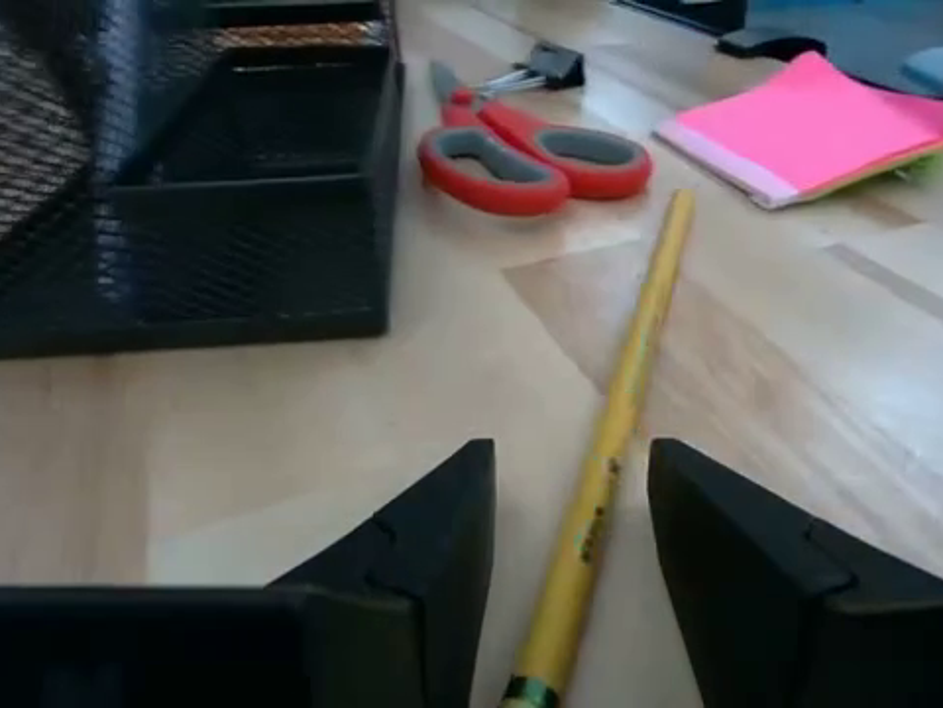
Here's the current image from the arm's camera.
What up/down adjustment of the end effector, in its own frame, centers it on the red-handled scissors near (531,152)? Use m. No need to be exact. 0.05 m up
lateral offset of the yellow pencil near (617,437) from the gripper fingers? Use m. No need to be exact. 0.01 m right
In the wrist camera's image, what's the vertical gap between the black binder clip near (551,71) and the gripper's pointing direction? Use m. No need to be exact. 0.08 m up
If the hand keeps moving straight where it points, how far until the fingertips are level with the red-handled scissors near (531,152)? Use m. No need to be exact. 0.15 m
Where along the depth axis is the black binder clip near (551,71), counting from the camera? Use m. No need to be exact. 0.33 m
